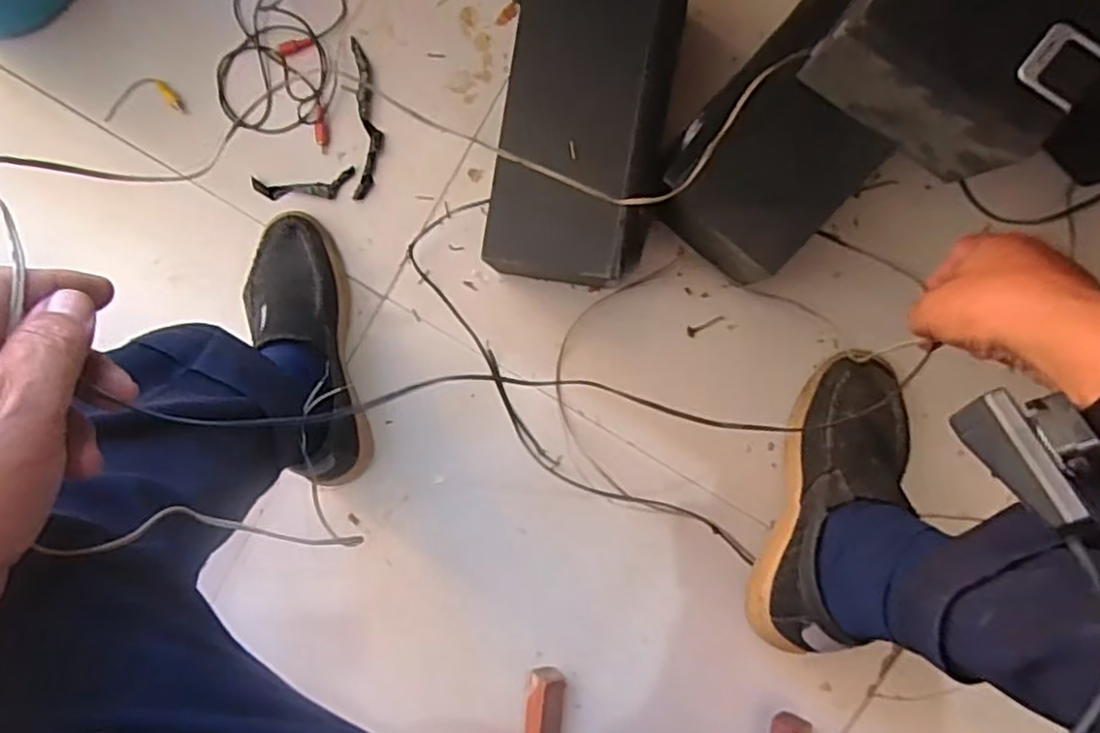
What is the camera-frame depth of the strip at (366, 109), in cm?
67.5
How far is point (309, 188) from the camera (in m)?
0.681
